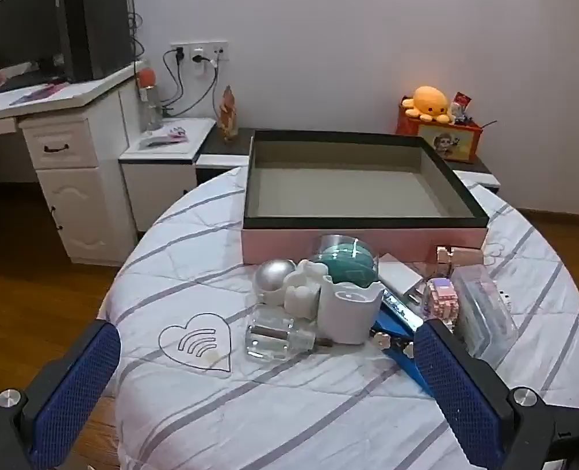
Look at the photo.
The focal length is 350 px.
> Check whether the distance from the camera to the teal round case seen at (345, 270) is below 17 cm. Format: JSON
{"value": false}
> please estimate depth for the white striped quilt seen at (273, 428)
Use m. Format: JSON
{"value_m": 0.231}
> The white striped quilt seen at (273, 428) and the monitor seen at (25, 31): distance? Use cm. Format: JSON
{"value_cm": 170.0}
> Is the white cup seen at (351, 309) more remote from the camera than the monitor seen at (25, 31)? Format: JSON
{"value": false}
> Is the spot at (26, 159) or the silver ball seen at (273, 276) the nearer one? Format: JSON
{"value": "silver ball seen at (273, 276)"}
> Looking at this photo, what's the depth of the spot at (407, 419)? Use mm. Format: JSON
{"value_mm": 237}
